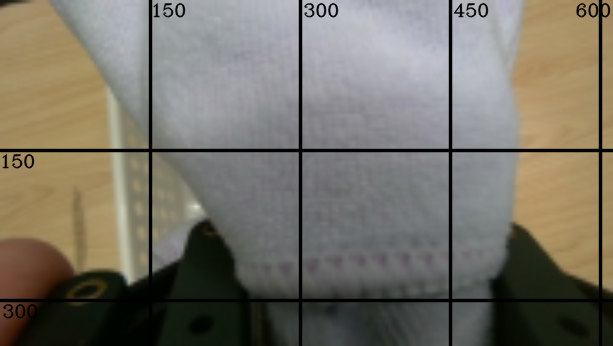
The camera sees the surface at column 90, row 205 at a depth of 25.9 cm.
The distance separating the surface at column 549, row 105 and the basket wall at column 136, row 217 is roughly 34.6 cm.
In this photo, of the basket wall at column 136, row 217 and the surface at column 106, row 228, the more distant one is the surface at column 106, row 228.
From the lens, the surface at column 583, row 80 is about 28.7 cm away.
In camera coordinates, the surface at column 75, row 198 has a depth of 26.0 cm.
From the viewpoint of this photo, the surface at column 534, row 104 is 28.1 cm away.
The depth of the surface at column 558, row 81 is 28.7 cm.
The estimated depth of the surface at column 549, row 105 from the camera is 28.1 cm.
